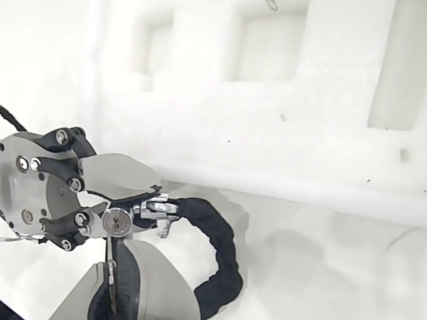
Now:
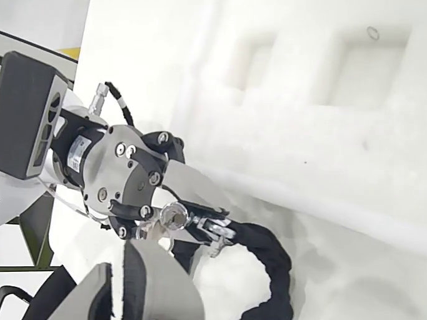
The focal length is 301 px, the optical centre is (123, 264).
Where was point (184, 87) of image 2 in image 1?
[85, 77]
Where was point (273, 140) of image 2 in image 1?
[192, 122]
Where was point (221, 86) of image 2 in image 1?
[125, 72]
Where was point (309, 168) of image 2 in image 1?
[233, 146]
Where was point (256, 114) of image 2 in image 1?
[168, 97]
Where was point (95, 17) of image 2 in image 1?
out of view
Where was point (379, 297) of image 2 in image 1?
[316, 256]
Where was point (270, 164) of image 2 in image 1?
[194, 147]
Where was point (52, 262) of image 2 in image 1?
out of view
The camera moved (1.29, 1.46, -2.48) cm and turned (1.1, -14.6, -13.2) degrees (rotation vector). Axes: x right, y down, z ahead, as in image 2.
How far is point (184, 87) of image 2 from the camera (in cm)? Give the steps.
In image 1: (85, 77)
Lens distortion: too large to triangulate
Depth ≈ 30.9 cm
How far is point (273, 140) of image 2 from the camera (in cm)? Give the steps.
In image 1: (192, 122)
Lens distortion: too large to triangulate
Depth ≈ 23.4 cm
